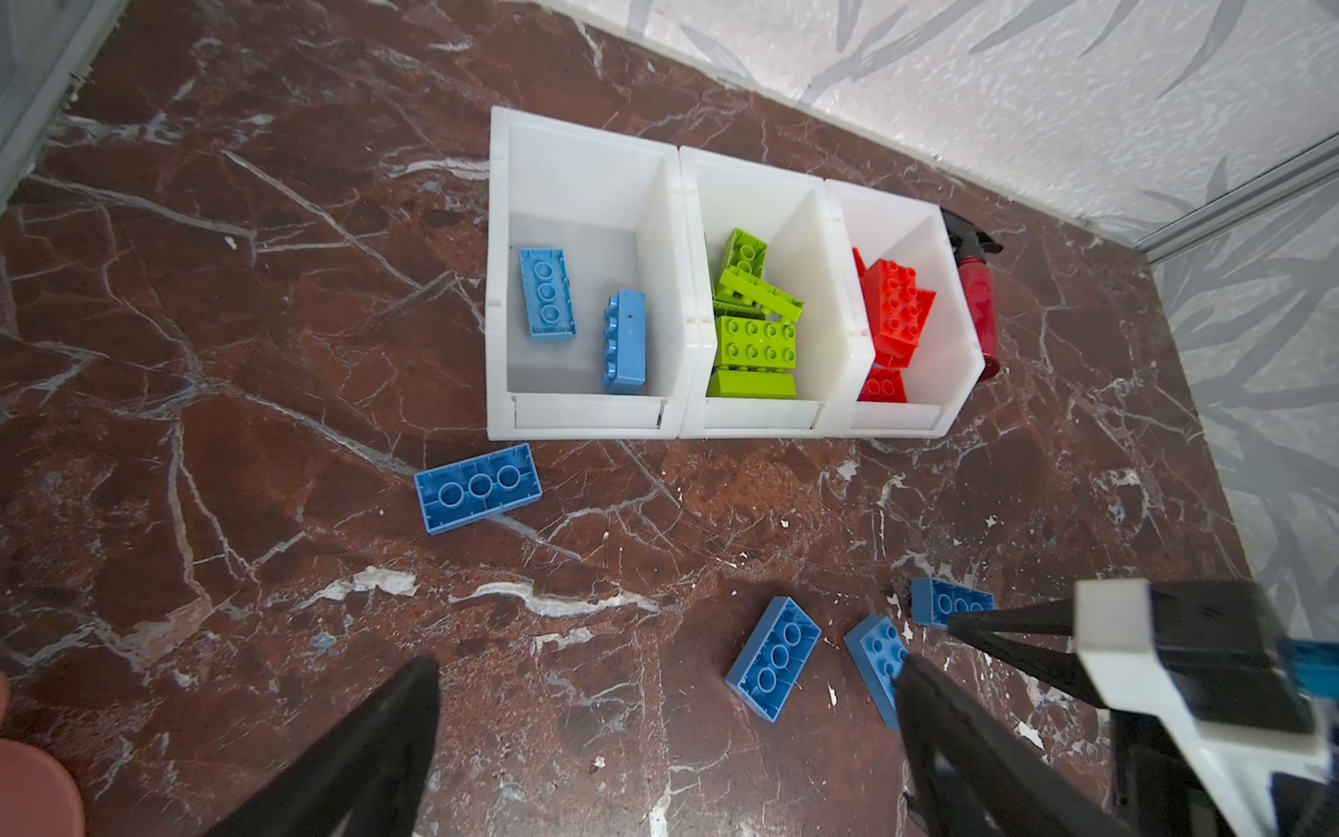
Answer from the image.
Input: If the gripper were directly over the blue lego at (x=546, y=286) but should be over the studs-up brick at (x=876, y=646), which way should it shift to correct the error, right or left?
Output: right
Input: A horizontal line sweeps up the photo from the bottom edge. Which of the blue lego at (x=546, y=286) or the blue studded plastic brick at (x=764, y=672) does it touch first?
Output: the blue studded plastic brick
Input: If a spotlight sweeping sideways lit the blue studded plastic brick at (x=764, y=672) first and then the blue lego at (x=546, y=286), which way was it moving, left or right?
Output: left
